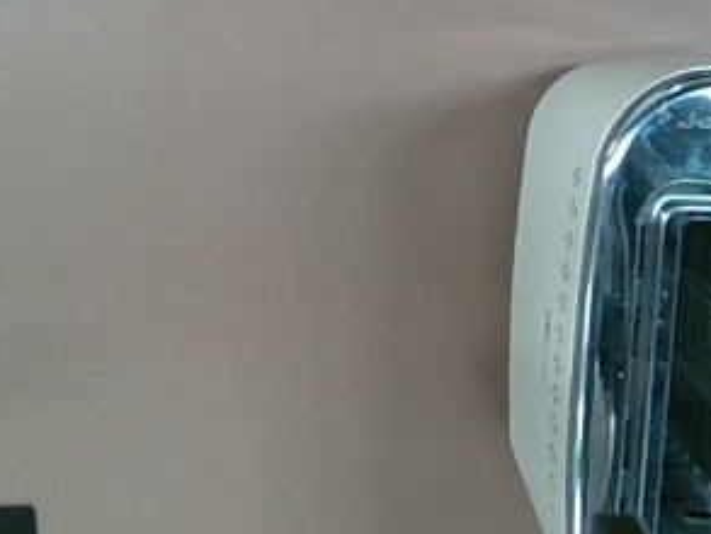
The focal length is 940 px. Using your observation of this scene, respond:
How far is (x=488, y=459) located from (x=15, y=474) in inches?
10.86

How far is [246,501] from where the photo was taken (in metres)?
0.56

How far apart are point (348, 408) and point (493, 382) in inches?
3.36

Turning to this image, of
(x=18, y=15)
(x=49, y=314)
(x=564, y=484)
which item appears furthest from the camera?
(x=49, y=314)

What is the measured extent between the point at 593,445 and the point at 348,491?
8.91 inches

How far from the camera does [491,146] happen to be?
515 millimetres

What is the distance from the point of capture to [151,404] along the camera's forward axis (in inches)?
21.69

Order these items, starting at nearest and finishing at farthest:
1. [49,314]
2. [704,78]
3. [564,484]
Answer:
[704,78], [564,484], [49,314]

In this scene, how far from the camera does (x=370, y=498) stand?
0.56 metres

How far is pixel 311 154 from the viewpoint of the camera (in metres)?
0.52

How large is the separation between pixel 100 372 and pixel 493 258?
0.765 feet

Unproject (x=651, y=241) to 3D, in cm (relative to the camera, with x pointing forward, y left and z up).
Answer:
(34.4, -10.9, 1.0)

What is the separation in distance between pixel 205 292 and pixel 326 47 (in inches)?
6.03

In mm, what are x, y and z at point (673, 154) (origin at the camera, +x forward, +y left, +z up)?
(336, -116, 41)

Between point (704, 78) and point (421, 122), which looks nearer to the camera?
point (704, 78)

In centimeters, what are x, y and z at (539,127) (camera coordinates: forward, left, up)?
(47.7, -9.5, 7.2)

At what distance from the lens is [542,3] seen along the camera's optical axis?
49.6cm

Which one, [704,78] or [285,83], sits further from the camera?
[285,83]

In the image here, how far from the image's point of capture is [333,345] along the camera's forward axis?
54.2 cm

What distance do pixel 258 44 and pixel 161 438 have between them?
233mm

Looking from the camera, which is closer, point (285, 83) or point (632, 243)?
point (632, 243)

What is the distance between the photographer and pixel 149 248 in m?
0.53

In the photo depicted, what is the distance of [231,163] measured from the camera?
1.699ft
